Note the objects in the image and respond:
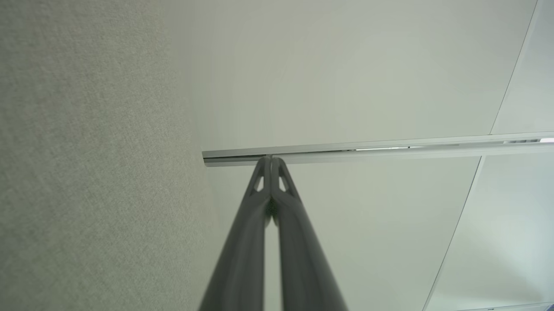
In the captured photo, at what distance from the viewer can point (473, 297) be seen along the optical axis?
3.131 feet

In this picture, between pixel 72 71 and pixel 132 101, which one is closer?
pixel 72 71

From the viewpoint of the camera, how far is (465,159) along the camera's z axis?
716 millimetres

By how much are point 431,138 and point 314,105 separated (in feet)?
1.319

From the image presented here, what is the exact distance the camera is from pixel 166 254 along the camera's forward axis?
0.854 ft

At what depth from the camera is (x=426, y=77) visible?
2.001 ft

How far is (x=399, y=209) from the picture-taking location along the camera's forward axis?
801 millimetres

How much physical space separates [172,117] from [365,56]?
533mm

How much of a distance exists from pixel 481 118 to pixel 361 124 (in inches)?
14.62

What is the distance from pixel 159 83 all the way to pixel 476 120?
870mm

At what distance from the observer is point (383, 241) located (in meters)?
0.853

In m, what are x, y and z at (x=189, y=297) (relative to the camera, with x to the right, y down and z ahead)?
(-0.132, 0.220, 0.305)

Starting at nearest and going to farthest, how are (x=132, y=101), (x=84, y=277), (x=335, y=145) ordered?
(x=84, y=277) → (x=132, y=101) → (x=335, y=145)

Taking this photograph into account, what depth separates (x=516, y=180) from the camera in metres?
0.715

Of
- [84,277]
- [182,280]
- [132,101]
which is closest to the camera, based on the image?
[84,277]

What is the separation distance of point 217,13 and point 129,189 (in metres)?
0.541

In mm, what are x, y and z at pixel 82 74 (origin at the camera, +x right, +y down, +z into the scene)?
(-159, -59, 165)

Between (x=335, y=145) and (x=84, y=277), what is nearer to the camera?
(x=84, y=277)

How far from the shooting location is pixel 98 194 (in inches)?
6.76

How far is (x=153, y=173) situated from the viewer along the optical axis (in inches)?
9.81

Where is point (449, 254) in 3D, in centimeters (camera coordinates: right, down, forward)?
(70.4, 44.3, 86.0)

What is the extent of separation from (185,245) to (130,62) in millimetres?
252

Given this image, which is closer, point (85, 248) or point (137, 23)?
point (85, 248)
